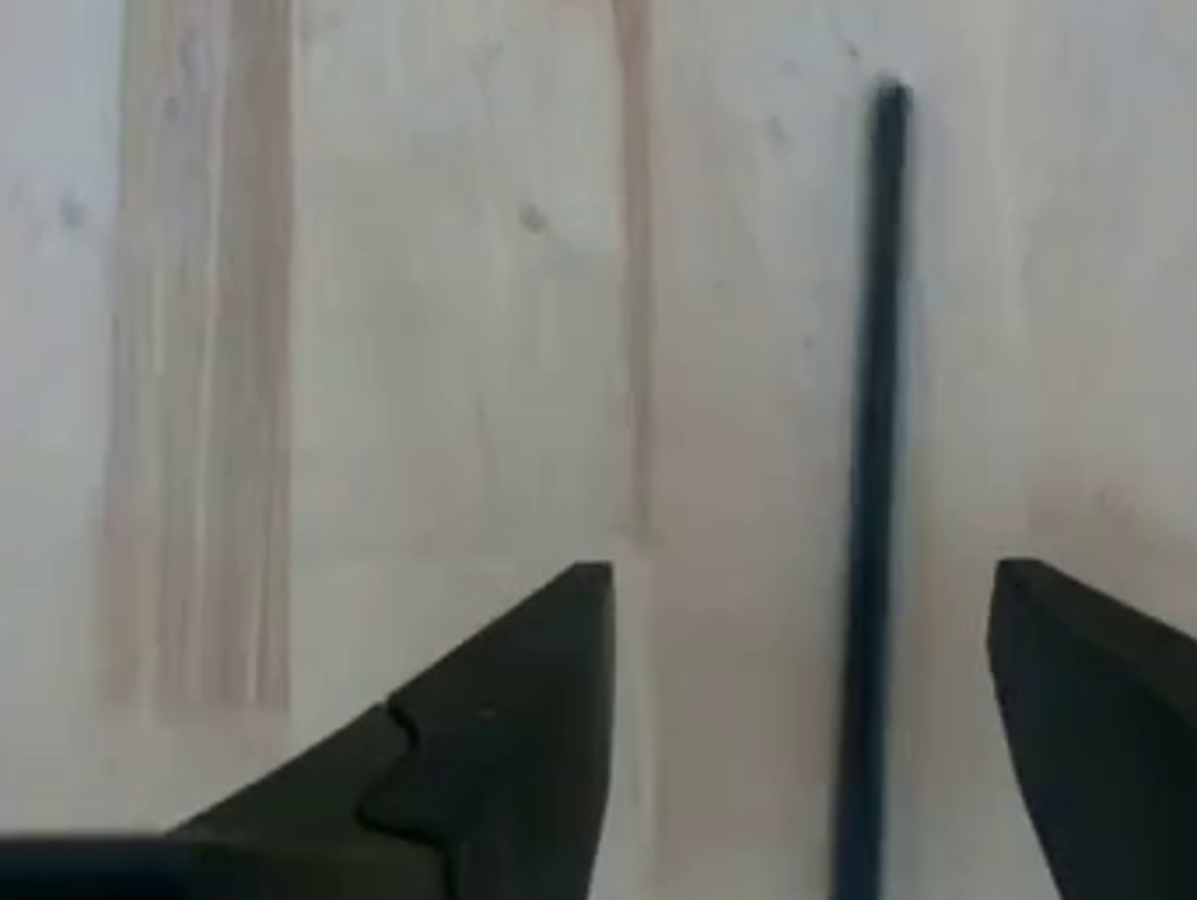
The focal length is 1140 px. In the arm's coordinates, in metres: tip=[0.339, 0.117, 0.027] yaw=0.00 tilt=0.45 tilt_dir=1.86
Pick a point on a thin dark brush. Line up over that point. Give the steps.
Thin dark brush: at (876, 407)
Where the gripper would land: (810, 582)
Gap right in the image ≈ 0.008 m
Gap up in the image ≈ 0.021 m
Image right, in the arm's axes = (cos(yaw), sin(yaw)) = (cos(0.00), sin(0.00)) = (1.000, 0.000)
Image up, in the arm's axes = (-sin(yaw), cos(yaw)) = (0.000, 1.000)
Move = gap right * image right + gap up * image up = 0.008 * (1.000, 0.000) + 0.021 * (0.000, 1.000) = (0.008, 0.021) m
Target = tip + move = (0.339, 0.117) + (0.008, 0.021) = (0.347, 0.138) m
Distance to move = sqrt(0.008^2 + 0.021^2) = 0.022 m
Already lined up (within 0.02 m)? 0.022 >= 0.02, so no
